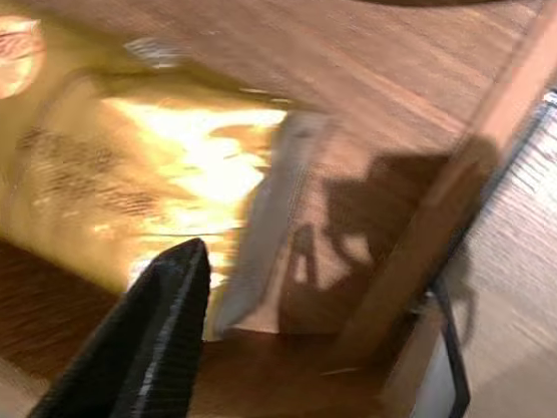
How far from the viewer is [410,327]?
10.09 inches

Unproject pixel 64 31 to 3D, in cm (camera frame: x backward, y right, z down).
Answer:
(-26.8, -8.2, -6.9)

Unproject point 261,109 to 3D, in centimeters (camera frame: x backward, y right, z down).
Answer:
(-24.4, -0.5, -3.6)

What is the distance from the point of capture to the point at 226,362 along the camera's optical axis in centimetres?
27.0

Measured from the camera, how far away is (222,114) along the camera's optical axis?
9.55 inches

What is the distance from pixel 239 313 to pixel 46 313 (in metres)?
0.078

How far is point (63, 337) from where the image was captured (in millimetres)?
260

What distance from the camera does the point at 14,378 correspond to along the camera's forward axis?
23.9 centimetres

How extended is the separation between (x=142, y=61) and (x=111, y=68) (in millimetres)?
15

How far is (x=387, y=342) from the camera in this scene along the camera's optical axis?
0.827 feet

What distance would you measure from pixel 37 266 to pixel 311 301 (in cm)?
12.0

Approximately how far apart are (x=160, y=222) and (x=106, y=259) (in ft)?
0.090

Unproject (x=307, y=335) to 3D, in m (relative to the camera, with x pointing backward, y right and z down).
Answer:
(-0.292, 0.014, 0.058)

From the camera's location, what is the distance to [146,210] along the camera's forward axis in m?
0.248

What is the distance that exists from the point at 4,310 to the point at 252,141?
0.120 metres

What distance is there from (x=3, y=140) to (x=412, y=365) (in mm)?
182

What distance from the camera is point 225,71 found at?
0.303 meters

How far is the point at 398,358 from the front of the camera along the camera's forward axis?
24.7cm
